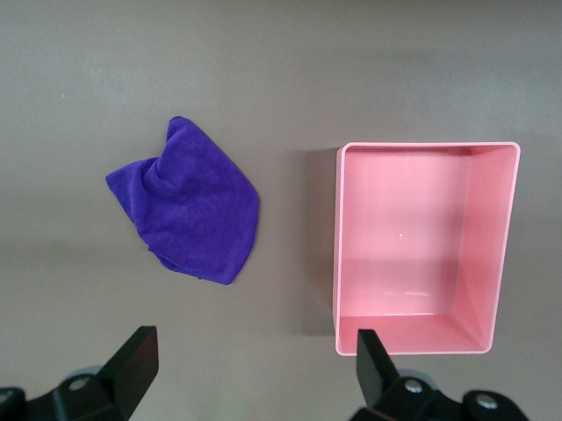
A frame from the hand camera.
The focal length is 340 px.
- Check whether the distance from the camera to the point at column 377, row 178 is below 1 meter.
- yes
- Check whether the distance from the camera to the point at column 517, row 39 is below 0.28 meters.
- no
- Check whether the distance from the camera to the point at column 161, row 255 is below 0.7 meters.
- yes
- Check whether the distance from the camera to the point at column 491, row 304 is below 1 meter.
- yes
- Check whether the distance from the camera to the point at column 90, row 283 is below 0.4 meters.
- no
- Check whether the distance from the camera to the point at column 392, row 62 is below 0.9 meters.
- yes
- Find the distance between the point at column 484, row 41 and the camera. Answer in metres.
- Estimated at 0.513 meters.
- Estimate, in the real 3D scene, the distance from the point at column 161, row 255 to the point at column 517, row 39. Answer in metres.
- Somewhere around 0.655 meters.
